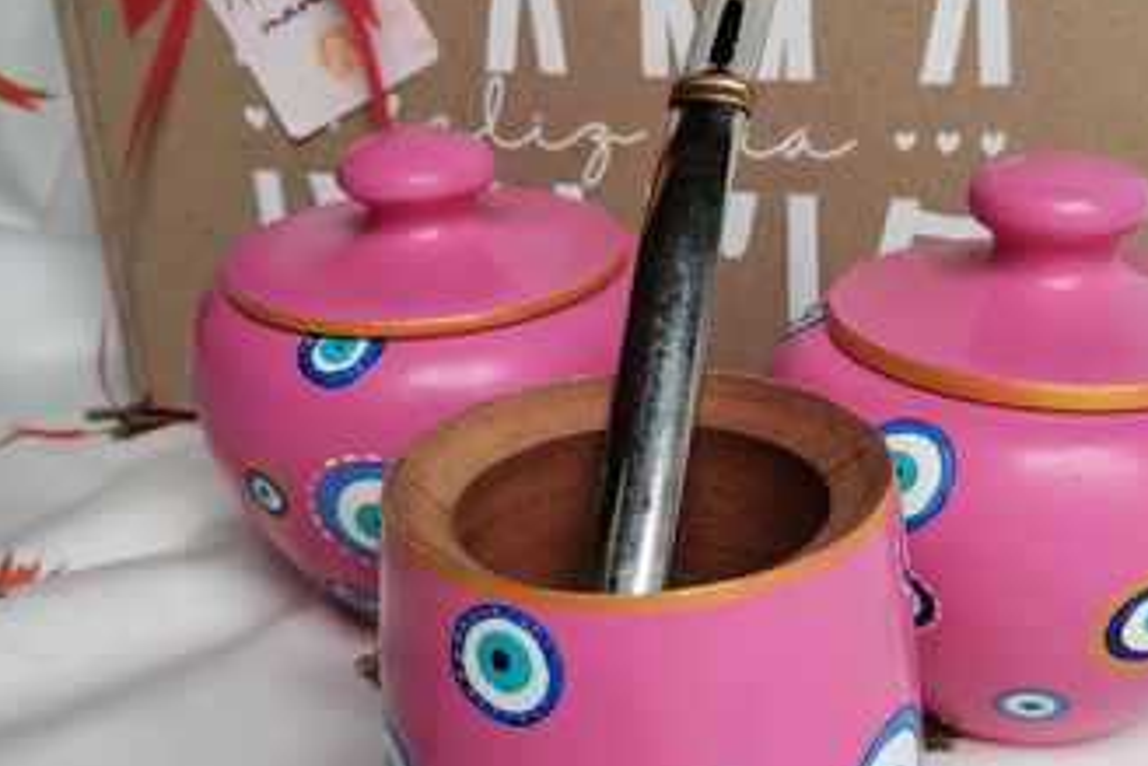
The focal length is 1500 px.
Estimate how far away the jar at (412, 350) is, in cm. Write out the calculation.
Edge pixels: (602, 208), (276, 549)
Actual span ≈ 10.8 cm
Apparent span = √((602 − 276)² + (549 − 208)²) = 472 px
Distance = focal length × actual span / apparent span = 1500 × 10.8 / 472 = 34.3 cm
